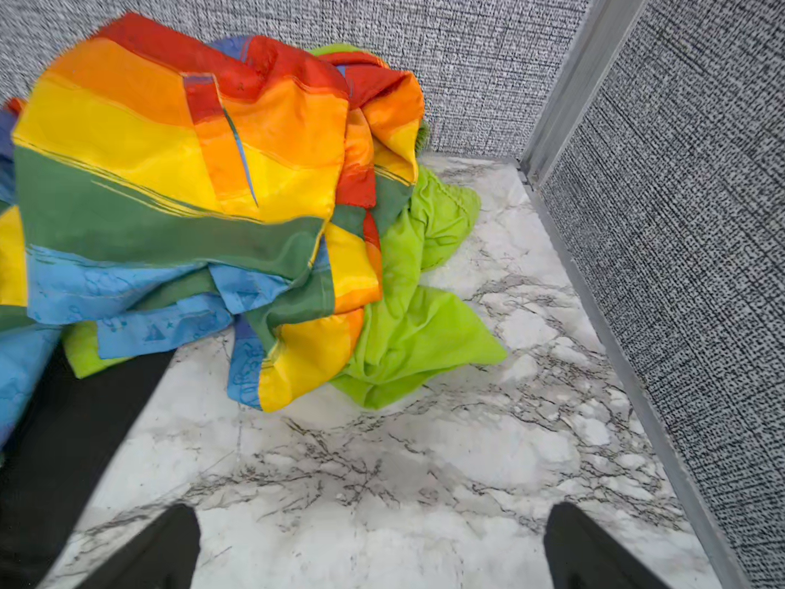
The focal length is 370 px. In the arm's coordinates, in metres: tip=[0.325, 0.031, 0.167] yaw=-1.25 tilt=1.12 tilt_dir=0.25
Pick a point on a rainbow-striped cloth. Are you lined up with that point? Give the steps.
Rainbow-striped cloth: pixel (186, 193)
Spot straight below the gripper: (332, 576)
Gap right in the picture ≈ -0.112 m
Gap up in the picture ≈ 0.189 m
Picture right, in the arm's axes = (cos(yaw), sin(yaw)) = (cos(-1.25), sin(-1.25)) = (0.315, -0.949)
Picture up, in the arm's axes = (-sin(yaw), cos(yaw)) = (0.949, 0.315)
Move = gap right × picture right + gap up × picture up = -0.112 × (0.315, -0.949) + 0.189 × (0.949, 0.315) = (0.144, 0.166) m
Goal = tip + move = (0.325, 0.031) + (0.144, 0.166) = (0.469, 0.197) m
Length of the move = √(0.144² + 0.166²) = 0.220 m
Lined up (within 0.02 m)? 0.220 ≥ 0.02, so no
